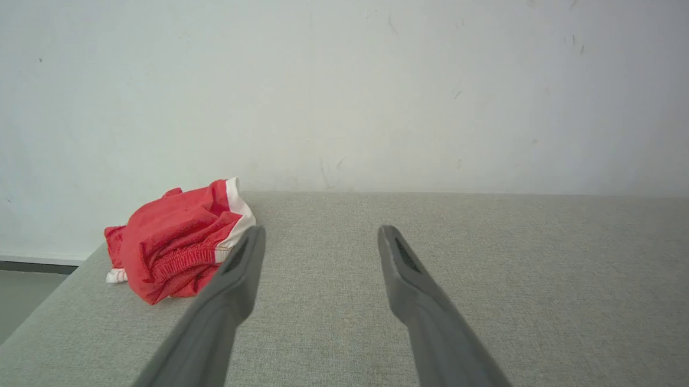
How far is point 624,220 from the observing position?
37.7cm

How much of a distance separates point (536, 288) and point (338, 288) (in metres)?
0.18

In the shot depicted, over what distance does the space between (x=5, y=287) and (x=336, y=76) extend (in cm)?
114.5

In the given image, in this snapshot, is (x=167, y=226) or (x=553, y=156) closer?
(x=167, y=226)

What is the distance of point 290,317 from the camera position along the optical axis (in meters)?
0.25

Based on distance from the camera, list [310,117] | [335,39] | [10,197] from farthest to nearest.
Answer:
[10,197] > [310,117] > [335,39]

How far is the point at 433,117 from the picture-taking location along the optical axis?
52.4cm

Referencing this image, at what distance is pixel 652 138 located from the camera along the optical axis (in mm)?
525

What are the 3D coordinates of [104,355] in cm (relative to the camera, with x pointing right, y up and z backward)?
(-20.0, -13.5, -22.7)

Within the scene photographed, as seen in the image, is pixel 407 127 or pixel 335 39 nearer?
pixel 335 39

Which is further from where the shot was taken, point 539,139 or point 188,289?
point 539,139

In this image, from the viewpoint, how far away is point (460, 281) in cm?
27.8

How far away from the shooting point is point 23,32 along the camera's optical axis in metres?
0.46

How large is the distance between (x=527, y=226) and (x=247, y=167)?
1.621ft

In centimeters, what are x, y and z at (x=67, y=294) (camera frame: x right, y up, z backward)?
(-30.1, -11.1, -29.5)

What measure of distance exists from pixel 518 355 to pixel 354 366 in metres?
0.12

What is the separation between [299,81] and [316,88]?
0.108 feet

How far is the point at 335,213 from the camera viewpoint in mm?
393

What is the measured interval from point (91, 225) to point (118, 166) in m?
0.24

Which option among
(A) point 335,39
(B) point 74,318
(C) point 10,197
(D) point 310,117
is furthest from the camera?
(C) point 10,197

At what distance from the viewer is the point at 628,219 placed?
377mm

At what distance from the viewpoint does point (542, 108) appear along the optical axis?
0.51m

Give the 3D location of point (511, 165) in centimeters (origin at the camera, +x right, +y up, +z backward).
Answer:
(31.8, 5.3, -56.8)
